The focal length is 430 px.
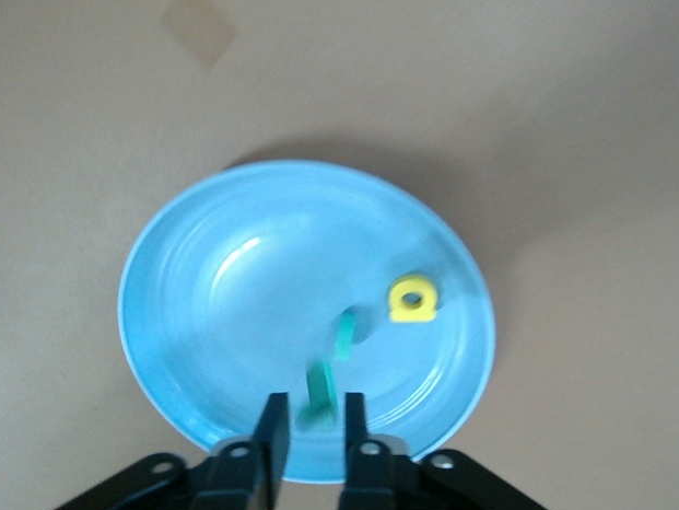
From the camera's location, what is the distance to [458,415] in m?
0.233

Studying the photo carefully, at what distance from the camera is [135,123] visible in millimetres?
209

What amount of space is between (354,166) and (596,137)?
0.112 m

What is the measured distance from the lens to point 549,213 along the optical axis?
20.8cm

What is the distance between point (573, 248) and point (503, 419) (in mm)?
116

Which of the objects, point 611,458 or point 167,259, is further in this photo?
point 611,458

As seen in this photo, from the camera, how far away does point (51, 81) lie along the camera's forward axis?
0.672 feet

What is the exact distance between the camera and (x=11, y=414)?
11.71 inches

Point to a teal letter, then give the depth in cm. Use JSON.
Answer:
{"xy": [319, 391], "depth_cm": 19.8}

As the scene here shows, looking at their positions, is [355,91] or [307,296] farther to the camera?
[307,296]

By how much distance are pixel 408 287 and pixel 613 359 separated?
128mm

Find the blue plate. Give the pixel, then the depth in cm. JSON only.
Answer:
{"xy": [209, 320], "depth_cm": 24.4}

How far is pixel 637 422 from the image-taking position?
25.2 cm

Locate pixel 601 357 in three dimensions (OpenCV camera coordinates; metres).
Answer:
(0.149, 0.058, 0.236)

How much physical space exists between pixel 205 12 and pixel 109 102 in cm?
6.5

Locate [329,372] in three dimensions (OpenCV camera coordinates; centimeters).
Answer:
(-0.6, 6.9, 24.7)

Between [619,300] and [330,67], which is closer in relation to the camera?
[330,67]

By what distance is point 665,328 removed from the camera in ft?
0.741

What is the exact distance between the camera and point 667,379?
0.238 meters
